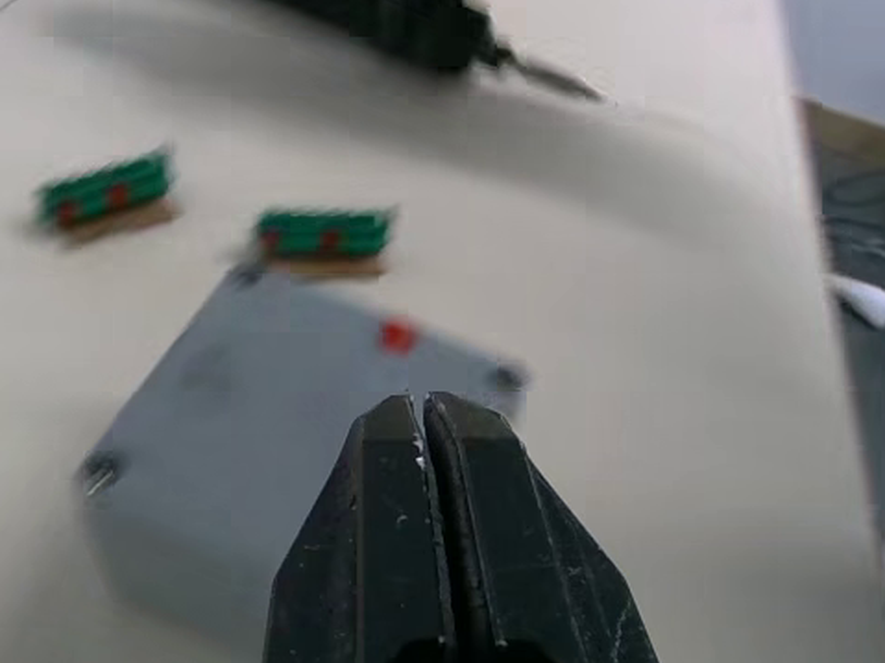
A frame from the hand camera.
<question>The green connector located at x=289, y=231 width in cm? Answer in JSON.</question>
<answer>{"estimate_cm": 1.6}</answer>
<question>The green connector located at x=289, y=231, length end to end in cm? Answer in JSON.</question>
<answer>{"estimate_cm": 4.5}</answer>
